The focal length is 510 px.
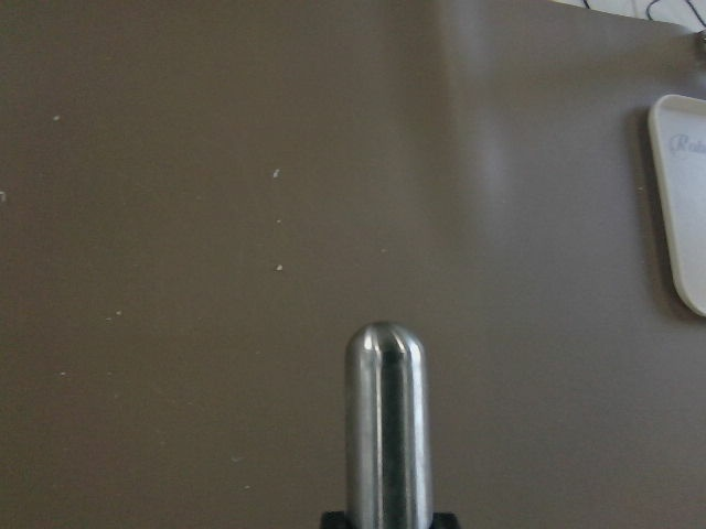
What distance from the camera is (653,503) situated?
1.375 feet

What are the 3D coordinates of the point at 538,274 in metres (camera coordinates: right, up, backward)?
(0.155, -0.006, -0.430)

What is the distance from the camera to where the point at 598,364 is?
0.430 meters

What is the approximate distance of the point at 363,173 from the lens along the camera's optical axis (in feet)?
1.311

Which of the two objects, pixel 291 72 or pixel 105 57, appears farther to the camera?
pixel 291 72

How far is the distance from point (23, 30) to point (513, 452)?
1.513ft

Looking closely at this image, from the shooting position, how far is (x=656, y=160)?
0.496 m

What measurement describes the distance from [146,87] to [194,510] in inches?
11.29

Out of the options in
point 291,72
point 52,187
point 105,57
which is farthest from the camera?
point 291,72

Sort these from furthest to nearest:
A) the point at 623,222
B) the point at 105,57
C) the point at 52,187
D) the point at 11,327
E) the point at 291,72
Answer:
the point at 623,222
the point at 291,72
the point at 105,57
the point at 52,187
the point at 11,327

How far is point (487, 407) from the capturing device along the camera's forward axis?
39.3cm

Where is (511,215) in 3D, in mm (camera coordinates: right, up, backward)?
(133, 44, -434)

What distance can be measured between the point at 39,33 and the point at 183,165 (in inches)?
5.13

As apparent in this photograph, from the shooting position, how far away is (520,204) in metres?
0.438

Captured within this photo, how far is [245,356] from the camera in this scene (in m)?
0.348

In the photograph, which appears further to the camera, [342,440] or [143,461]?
[342,440]

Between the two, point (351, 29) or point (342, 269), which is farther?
point (351, 29)

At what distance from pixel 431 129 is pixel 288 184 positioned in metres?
0.133

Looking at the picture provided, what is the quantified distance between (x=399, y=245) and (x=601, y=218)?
0.658 ft

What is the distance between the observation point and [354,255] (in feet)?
1.261

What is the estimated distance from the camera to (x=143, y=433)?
321 millimetres

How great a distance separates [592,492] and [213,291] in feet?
1.089

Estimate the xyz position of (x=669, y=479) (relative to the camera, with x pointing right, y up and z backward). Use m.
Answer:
(0.264, -0.178, -0.428)
